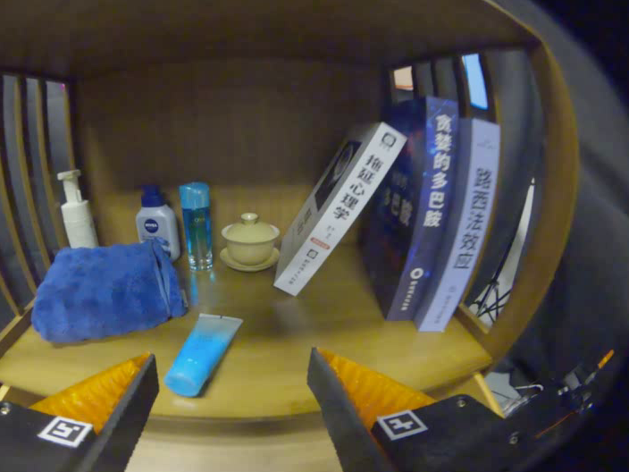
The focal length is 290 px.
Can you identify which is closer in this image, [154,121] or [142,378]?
[142,378]

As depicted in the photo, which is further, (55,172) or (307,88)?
(307,88)

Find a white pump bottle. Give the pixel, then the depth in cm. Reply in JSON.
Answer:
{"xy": [78, 213], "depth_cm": 31.5}

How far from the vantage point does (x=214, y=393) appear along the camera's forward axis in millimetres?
203

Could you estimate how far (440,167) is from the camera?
0.255 meters

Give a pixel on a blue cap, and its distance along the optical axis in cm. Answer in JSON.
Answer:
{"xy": [151, 198], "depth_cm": 37.3}

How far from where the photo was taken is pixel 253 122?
0.425 m

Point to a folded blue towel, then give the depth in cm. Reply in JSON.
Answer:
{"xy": [105, 290], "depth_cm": 23.3}

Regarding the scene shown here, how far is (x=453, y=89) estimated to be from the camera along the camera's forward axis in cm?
29.8

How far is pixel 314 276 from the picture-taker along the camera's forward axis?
16.38 inches

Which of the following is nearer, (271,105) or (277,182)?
(271,105)

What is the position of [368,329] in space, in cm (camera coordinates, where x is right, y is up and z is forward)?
(6.6, -11.7, 31.3)

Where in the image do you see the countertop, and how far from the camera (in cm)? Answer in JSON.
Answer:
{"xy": [281, 342], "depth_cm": 27.9}

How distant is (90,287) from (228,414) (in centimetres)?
20.0

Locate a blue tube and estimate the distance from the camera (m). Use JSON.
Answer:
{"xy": [202, 353], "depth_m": 0.219}

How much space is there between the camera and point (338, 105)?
449 mm

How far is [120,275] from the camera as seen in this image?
254mm

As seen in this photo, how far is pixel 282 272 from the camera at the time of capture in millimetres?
353

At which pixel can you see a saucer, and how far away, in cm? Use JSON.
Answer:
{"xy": [256, 267], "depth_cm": 40.4}

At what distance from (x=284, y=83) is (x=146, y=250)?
360mm

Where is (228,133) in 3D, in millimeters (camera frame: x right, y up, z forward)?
(-126, 187, 421)

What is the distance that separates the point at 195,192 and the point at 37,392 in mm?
336

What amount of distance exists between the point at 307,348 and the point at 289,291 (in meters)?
0.103
